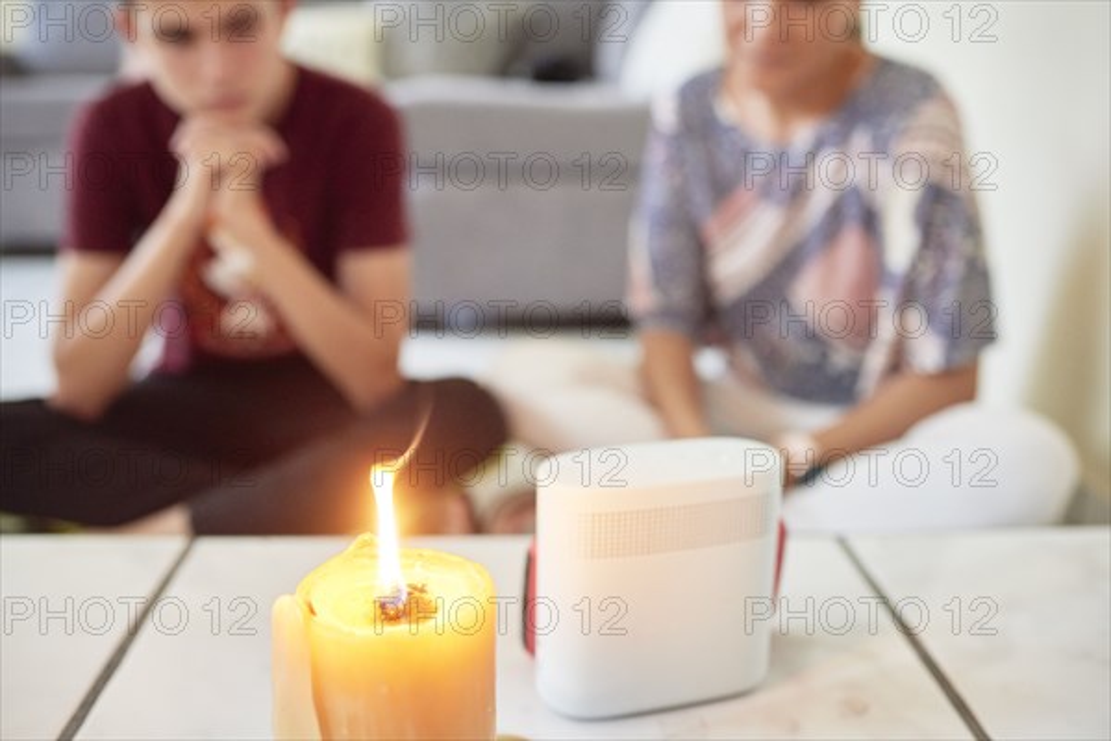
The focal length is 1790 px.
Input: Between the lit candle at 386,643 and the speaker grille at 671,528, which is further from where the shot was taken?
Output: speaker grille
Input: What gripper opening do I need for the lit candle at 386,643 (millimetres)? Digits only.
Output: 74
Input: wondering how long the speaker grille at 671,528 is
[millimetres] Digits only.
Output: 82
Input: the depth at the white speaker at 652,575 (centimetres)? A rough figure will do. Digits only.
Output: 76
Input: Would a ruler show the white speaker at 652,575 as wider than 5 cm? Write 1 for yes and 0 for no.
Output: 1
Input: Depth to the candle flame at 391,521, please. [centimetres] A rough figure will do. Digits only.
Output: 63
